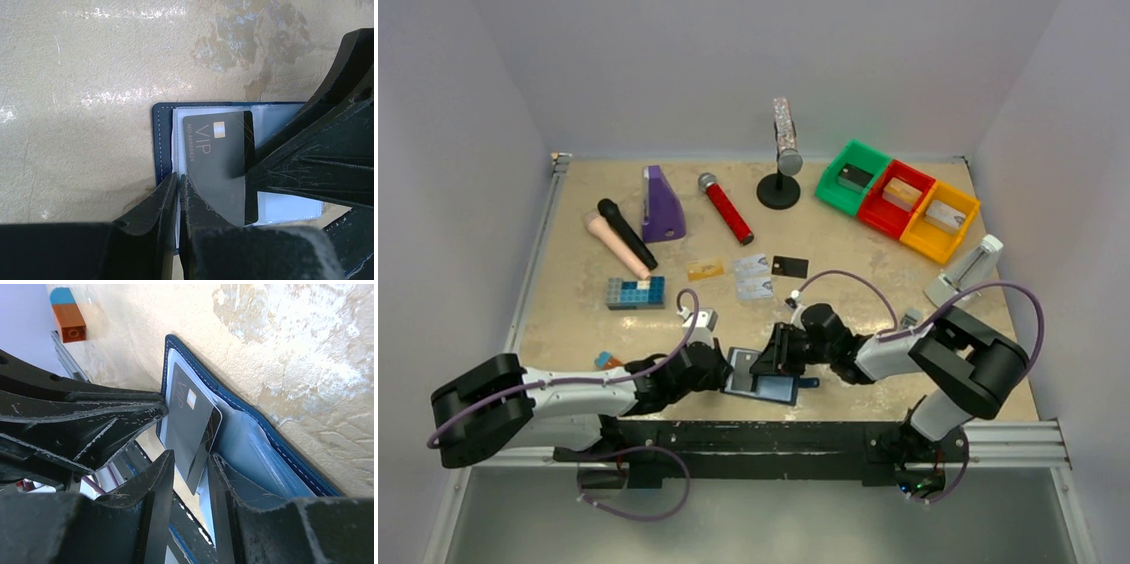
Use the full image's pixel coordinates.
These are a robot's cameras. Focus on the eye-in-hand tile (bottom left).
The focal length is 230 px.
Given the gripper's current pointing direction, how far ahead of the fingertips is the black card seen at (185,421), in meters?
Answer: Approximately 0.019 meters.
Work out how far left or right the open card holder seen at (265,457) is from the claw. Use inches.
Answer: Right: 1.3 inches.
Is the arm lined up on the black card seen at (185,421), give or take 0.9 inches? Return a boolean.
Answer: True
